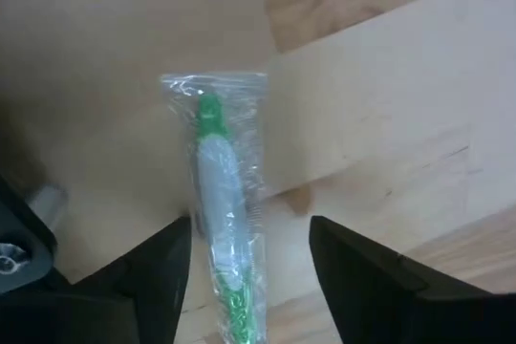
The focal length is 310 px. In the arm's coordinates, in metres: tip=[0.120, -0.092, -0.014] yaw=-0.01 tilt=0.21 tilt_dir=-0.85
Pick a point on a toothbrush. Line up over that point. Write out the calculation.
Toothbrush: at (222, 197)
Going straight down, the gripper lands at: (254, 228)
Error right in the image ≈ -0.012 m
Error up in the image ≈ 0.018 m
Image right, in the arm's axes = (cos(yaw), sin(yaw)) = (cos(-0.01), sin(-0.01)) = (1.000, -0.010)
Image up, in the arm's axes = (-sin(yaw), cos(yaw)) = (0.010, 1.000)
Move = error right × image right + error up × image up = -0.012 × (1.000, -0.010) + 0.018 × (0.010, 1.000) = (-0.012, 0.018) m
Target = tip + move = (0.120, -0.092) + (-0.012, 0.018) = (0.108, -0.074) m
Distance to move = √((-0.012)² + 0.018²) = 0.022 m
Lined up before the move (within 0.02 m)? 0.022 ≥ 0.02, so no
